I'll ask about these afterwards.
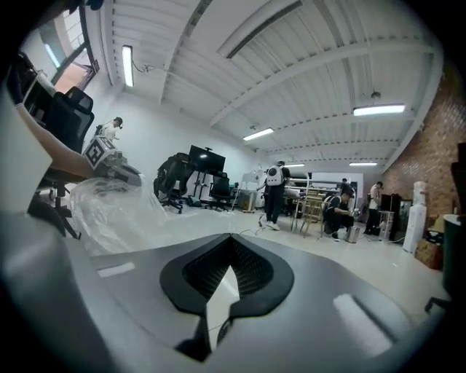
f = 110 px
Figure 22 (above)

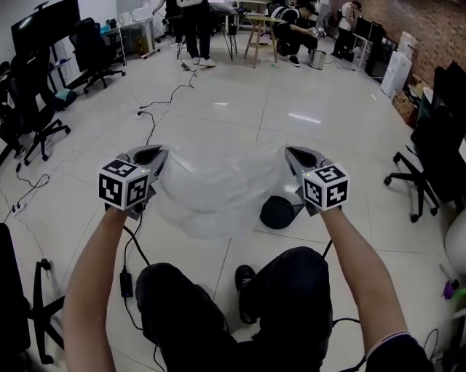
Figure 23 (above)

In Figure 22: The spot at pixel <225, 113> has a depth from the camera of 286 centimeters.
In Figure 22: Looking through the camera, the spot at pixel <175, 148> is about 308 centimeters away.
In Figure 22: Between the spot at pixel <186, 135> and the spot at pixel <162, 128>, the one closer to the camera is the spot at pixel <162, 128>.
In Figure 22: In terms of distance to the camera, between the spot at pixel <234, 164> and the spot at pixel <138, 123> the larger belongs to the spot at pixel <234, 164>.
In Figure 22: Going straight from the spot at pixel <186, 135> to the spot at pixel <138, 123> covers 151 centimeters.
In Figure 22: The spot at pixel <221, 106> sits 281 centimeters from the camera.
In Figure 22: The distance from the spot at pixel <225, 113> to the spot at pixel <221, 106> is 28 centimeters.
